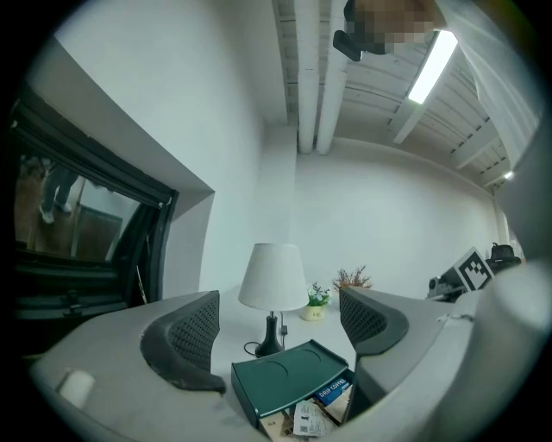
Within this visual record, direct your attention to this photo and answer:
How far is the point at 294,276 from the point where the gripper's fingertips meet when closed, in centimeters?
22.9

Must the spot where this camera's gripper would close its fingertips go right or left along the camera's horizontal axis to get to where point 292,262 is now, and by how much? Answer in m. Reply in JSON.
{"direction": "right", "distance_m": 0.033}

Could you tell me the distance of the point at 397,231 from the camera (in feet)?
3.852

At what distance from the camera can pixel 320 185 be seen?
1399 millimetres

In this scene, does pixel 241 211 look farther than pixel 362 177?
No

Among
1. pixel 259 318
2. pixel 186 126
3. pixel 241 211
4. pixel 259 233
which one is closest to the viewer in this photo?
pixel 186 126

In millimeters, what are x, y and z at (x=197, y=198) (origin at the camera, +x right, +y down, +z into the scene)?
(-436, -122, 637)

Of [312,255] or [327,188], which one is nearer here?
[312,255]

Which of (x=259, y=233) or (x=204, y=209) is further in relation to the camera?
(x=259, y=233)

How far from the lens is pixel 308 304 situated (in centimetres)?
57.2

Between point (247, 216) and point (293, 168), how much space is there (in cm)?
67.1

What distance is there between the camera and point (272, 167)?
129.9 centimetres

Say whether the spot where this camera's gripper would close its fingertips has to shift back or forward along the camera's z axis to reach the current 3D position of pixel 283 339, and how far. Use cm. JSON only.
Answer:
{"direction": "forward", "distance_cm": 27.2}

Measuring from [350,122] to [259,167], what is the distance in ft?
4.780

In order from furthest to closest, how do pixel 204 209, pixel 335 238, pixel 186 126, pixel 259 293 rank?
1. pixel 335 238
2. pixel 204 209
3. pixel 186 126
4. pixel 259 293

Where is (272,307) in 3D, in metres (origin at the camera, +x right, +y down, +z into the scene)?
(-0.010, 0.198, 0.266)

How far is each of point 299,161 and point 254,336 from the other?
1647 mm

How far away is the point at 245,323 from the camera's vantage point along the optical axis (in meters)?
0.475

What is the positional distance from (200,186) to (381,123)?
7.549ft

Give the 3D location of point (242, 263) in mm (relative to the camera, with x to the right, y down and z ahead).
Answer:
(-292, 357, 1049)

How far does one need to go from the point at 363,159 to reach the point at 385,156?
1.285 feet

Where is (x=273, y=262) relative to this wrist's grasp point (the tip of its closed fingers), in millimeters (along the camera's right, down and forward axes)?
(-17, 51, 209)

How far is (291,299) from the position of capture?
28.4cm

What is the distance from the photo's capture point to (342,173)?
1.391 metres

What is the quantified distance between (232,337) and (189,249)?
1.478 ft

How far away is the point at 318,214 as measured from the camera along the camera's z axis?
133.4 centimetres

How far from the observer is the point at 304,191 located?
140.9cm
